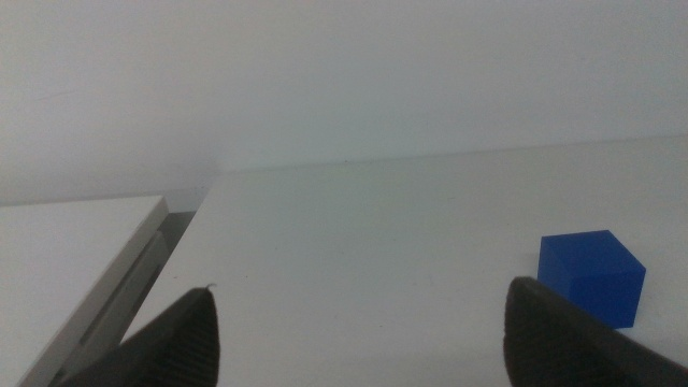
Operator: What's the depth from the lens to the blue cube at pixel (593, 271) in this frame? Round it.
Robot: 32 centimetres
